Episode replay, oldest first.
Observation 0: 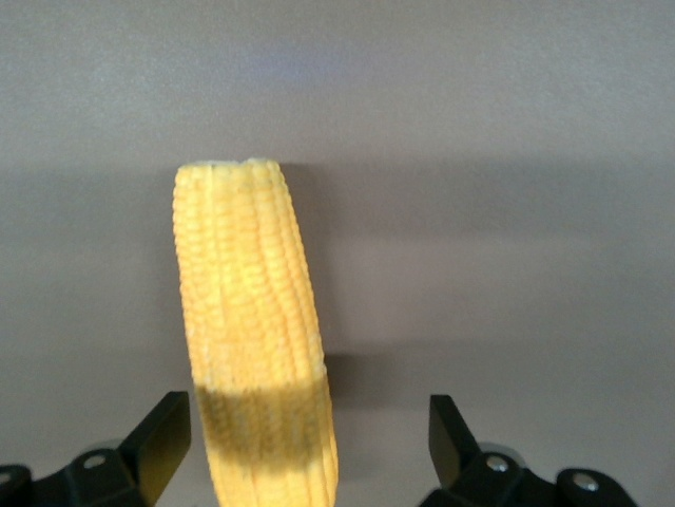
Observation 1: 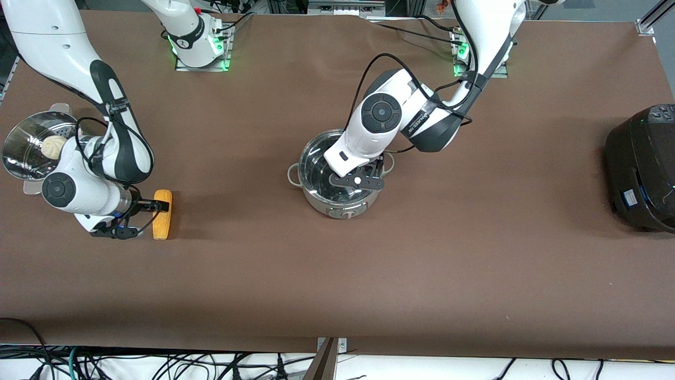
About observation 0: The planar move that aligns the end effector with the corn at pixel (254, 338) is 1.7 cm left and 3.6 cm up.
